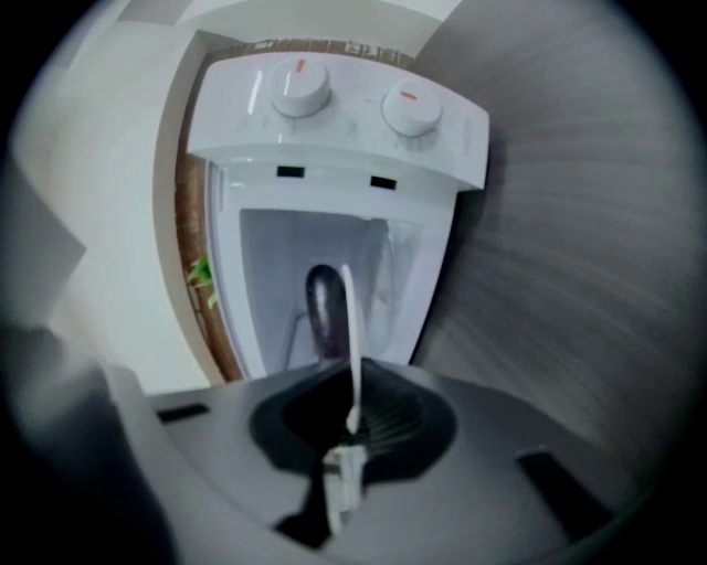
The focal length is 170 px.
> Find the distance between point <461, 371> and point <244, 246>. Use mm. Reply in plain English.
~247 mm
> Is point <292, 326> further away from the camera than point <244, 246>? Return a boolean.
true
> What distance is point <396, 145> from the camera at (mm)? Reply in plain English.
Maybe 92 mm.
> Tell me whether point <384, 306> is closer to the camera than point <461, 371>. Return a boolean.
false
> Determine the distance from point <292, 326> to point <369, 130>. Use mm. Reply in plain English.
My estimate is 395 mm.
